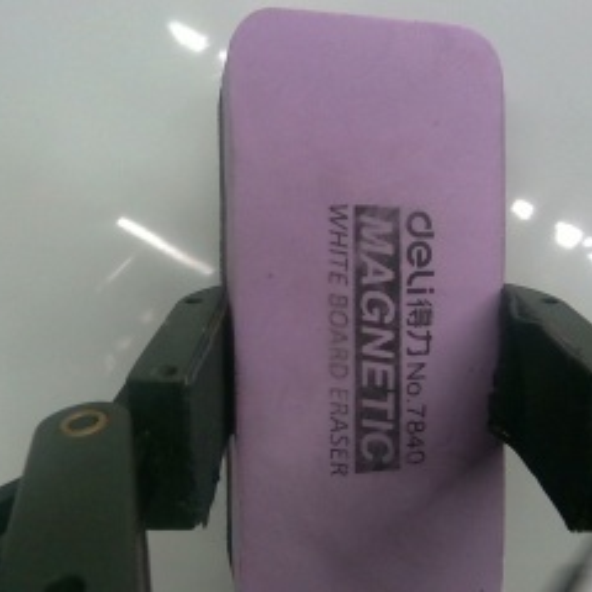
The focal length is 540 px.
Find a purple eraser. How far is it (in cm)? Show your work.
Position in the image: (363, 107)
Opposite edges: (230, 300), (497, 300)
Size in pixels = 497 - 230 = 267 px
True size: about 4.6 cm
Distance = focal length * true size / size in pixels = 540 * 4.6 / 267 = 9.3 cm
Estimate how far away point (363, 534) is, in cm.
9.2
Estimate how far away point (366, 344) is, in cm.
8.9
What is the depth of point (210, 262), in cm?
13.5
